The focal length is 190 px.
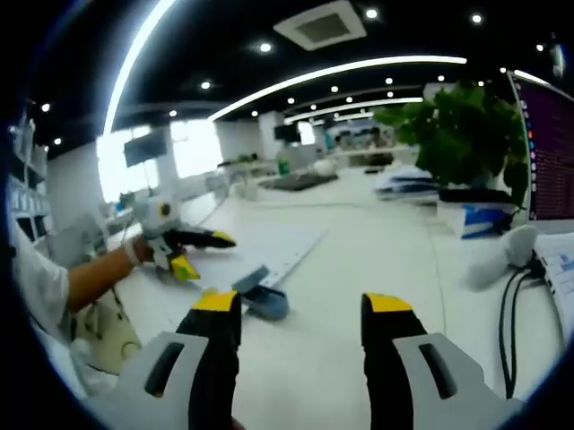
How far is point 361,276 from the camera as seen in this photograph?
0.694 ft

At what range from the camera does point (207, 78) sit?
111.43 inches

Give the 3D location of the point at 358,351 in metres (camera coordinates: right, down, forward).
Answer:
(0.049, 0.116, 0.117)

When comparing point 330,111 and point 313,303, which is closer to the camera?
point 313,303

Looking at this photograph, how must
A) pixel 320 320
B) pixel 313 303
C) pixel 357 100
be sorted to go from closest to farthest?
pixel 320 320
pixel 313 303
pixel 357 100

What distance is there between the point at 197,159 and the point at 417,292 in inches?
206.76

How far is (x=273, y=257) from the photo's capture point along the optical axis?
0.966 ft

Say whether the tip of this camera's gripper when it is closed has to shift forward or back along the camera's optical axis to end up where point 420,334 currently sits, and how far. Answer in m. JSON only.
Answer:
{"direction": "back", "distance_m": 0.072}

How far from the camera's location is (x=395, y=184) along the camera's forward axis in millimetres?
482

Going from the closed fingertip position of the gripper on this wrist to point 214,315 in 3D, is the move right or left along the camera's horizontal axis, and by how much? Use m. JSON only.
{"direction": "left", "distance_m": 0.050}

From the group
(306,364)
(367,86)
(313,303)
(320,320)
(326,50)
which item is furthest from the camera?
(367,86)

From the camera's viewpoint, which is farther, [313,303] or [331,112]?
[331,112]

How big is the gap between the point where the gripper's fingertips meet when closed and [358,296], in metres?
0.09

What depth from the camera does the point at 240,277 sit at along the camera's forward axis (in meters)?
0.25

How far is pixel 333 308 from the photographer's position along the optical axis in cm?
17.2

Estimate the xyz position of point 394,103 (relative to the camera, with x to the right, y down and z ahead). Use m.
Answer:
(2.925, -3.198, 4.587)

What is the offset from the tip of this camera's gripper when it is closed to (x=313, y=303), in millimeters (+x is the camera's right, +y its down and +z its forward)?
(6, 46, 58)

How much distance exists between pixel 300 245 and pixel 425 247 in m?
0.20

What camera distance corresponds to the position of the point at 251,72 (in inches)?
122.28

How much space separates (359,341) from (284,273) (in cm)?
14.2

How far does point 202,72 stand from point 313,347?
13.102ft

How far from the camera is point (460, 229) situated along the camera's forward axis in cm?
21.2

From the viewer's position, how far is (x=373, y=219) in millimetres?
359

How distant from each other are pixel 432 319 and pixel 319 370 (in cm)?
11.0

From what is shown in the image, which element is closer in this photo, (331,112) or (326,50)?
(326,50)

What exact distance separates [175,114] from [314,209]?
5.16m

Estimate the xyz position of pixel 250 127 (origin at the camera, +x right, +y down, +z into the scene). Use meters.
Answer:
(-1.561, -2.719, 5.830)
